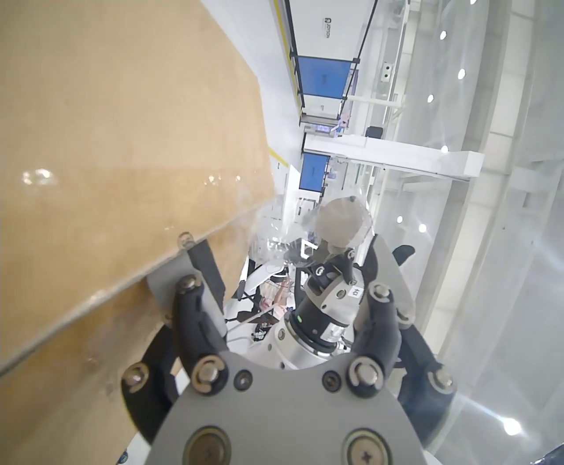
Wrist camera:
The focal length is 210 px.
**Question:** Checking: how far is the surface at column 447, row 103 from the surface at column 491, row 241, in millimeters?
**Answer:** 4641 millimeters

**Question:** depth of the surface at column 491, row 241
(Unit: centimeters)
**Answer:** 602.7 centimeters

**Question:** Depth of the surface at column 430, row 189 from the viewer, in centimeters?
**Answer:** 744.7 centimeters

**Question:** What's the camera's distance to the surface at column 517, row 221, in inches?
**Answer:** 212.7 inches

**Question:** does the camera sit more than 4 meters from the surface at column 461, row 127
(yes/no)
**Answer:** yes

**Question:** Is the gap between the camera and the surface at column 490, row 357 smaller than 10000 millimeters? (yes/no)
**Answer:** yes

